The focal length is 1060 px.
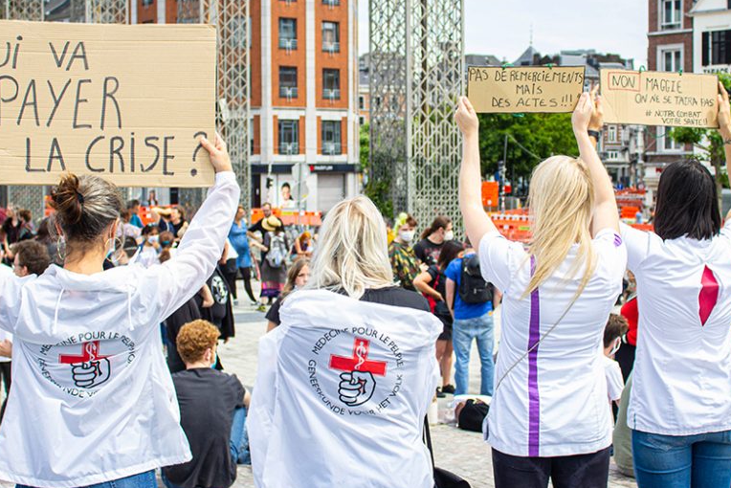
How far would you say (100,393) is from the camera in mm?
3472

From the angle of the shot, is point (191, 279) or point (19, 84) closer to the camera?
point (191, 279)

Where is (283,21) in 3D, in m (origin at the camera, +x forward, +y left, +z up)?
(62.36, 4.82, 13.11)

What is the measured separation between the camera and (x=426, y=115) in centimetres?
2258

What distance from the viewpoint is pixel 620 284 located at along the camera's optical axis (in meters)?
3.82

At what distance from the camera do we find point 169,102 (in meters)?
4.81

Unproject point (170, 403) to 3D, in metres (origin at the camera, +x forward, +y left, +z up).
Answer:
(3.63, 0.66, -0.54)

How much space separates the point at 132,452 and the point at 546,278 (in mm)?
1533

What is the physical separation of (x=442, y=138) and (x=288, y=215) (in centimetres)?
971

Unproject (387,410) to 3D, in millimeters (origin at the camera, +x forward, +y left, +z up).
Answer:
(3572, -76, -563)

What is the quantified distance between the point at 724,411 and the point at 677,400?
0.67ft

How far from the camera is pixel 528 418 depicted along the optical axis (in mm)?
3757

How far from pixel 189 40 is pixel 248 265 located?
43.5ft

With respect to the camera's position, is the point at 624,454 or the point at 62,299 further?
the point at 624,454

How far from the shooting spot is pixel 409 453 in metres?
3.60

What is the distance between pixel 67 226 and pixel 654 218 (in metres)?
2.37

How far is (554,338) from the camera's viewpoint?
12.4ft

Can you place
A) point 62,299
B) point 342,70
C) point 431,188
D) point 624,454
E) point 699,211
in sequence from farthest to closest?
point 342,70, point 431,188, point 624,454, point 699,211, point 62,299

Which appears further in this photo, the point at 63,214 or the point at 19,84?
the point at 19,84

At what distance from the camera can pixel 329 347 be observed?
355 centimetres

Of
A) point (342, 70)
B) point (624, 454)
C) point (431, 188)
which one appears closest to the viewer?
point (624, 454)

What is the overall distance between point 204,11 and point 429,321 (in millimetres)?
22718

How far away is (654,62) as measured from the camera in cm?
6177
